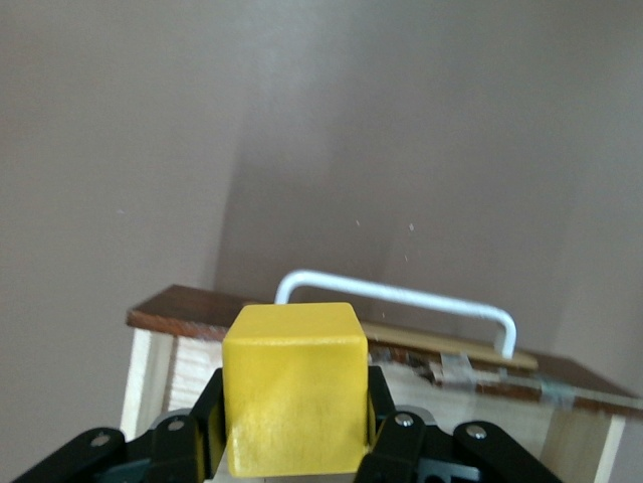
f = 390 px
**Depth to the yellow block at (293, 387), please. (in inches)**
Somewhere near 5.1 inches.

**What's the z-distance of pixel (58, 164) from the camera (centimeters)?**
Somewhere near 36.9 centimeters.

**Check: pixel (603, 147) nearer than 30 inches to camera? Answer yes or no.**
Yes.

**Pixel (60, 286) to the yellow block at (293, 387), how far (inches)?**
Close to 14.2 inches.

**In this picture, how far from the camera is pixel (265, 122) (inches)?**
It's about 14.7 inches away.

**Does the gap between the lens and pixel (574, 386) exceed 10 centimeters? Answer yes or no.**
Yes.

